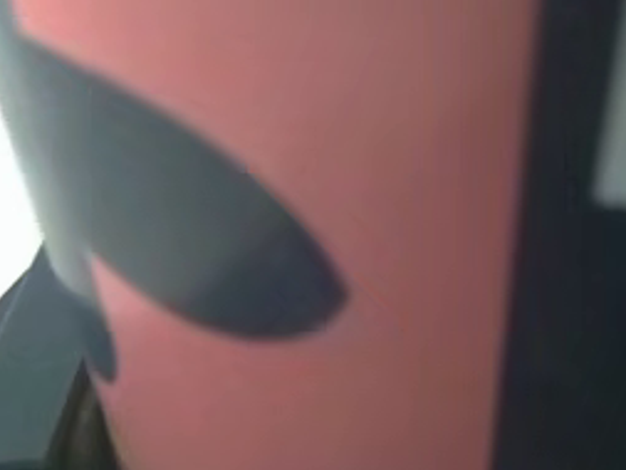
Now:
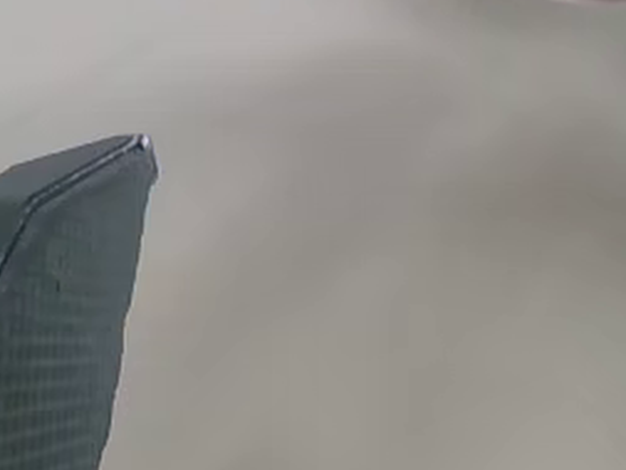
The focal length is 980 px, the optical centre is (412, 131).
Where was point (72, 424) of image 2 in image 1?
on the gripper
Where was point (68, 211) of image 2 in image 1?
on the gripper
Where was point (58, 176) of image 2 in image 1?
on the gripper
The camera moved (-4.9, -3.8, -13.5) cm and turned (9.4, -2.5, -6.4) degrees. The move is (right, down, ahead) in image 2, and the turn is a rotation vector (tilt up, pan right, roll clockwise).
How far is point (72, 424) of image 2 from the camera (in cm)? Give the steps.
Match in image 1: it moves with the camera, so can't triangulate
Estimated depth ≈ 7.7 cm
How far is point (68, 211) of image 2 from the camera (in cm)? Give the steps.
Match in image 1: it moves with the camera, so can't triangulate
Estimated depth ≈ 7.8 cm
